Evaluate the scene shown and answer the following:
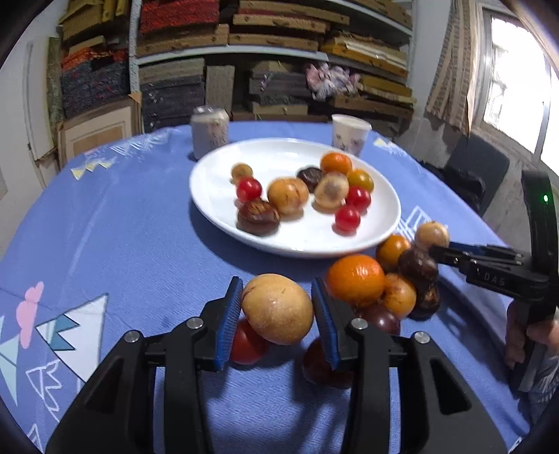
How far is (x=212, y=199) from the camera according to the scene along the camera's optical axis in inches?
8.98

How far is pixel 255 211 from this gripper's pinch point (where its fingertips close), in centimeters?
8.5

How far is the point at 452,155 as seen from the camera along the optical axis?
0.954 metres

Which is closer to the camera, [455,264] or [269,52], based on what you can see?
[455,264]

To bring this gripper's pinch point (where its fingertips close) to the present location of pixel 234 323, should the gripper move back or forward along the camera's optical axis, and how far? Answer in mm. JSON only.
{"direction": "back", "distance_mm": 38}

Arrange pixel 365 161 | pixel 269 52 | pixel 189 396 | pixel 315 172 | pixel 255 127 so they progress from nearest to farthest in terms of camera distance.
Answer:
pixel 189 396
pixel 315 172
pixel 365 161
pixel 255 127
pixel 269 52

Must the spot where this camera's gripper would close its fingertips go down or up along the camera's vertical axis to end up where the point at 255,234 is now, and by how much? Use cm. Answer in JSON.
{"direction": "up", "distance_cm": 3.1}

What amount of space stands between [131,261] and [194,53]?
1230 millimetres

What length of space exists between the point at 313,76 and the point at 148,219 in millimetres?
1307

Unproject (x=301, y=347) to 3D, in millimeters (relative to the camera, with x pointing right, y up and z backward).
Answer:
(18, -83, -135)

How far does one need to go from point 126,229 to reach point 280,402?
0.230 m

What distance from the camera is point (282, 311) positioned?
3.78 inches

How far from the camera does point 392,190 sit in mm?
249

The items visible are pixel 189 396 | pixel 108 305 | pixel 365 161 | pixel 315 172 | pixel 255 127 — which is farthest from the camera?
pixel 255 127

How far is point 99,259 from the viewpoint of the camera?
6.65 inches

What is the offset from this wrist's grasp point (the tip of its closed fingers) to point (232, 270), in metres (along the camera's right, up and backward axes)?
(-0.038, 0.000, -0.051)

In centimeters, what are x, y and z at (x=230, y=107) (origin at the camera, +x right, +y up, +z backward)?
(-27.6, 74.7, -113.9)

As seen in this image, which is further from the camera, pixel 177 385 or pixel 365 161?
pixel 365 161

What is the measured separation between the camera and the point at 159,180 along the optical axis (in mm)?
287

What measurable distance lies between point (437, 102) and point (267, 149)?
5.007 ft

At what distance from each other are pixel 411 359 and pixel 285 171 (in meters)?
0.291

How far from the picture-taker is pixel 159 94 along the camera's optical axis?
927 millimetres

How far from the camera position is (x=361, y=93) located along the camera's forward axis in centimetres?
110.6

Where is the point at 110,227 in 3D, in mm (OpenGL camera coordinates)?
(-201, 3, -205)

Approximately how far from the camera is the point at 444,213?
0.933 ft

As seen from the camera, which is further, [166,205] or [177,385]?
[166,205]

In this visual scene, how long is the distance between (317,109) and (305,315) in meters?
1.441
